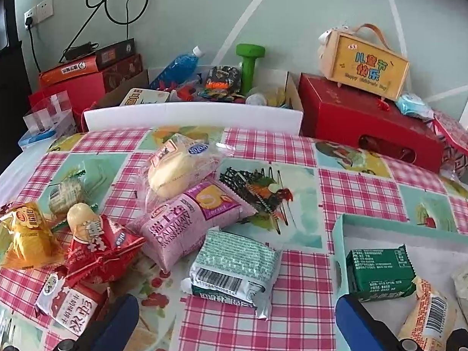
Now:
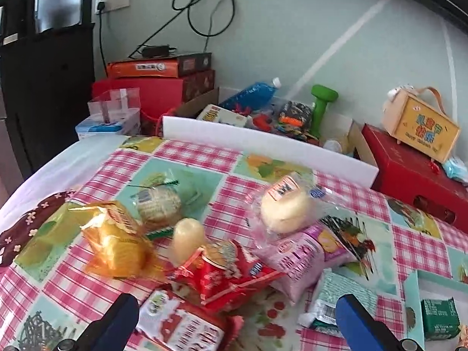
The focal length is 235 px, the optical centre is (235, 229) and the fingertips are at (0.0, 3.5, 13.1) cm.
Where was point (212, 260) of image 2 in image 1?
[78, 237]
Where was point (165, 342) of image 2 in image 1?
[55, 317]
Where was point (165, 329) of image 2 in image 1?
[54, 305]
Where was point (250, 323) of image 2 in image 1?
[134, 294]
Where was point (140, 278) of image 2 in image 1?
[50, 265]
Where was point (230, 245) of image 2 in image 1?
[97, 220]
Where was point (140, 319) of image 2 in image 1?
[39, 299]
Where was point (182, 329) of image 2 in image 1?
[66, 304]
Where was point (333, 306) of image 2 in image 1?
[211, 268]
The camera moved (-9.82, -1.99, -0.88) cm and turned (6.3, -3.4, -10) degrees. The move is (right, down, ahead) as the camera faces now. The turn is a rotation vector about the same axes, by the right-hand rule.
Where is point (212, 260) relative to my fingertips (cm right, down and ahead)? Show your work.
In image 1: (78, 237)
Lens distortion: too large to triangulate
Estimated depth ≈ 17.0 cm
Right of the camera = (x − centre x) × depth ÷ focal length = (212 − 235) × 17.0 ÷ 235 = -1.7 cm
Down from the camera = (y − centre y) × depth ÷ focal length = (260 − 229) × 17.0 ÷ 235 = 2.2 cm
From the fingertips = (right, down, depth) − fingertips = (-1.7, 2.2, 17.0) − (0.0, 3.5, 13.1) = (-1.7, -1.3, 3.9) cm
Would closing now pinch that exact spot? no
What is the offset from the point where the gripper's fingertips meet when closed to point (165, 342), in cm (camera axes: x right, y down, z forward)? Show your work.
In image 1: (55, 317)
Lens distortion: too large to triangulate
Estimated depth ≈ 14.7 cm
Right of the camera ≈ -4.9 cm
Down from the camera ≈ 8.0 cm
From the fingertips = (right, down, depth) − fingertips = (-4.9, 8.0, 14.7) − (0.0, 3.5, 13.1) = (-4.9, 4.5, 1.6) cm
Would closing now pinch that exact spot? no
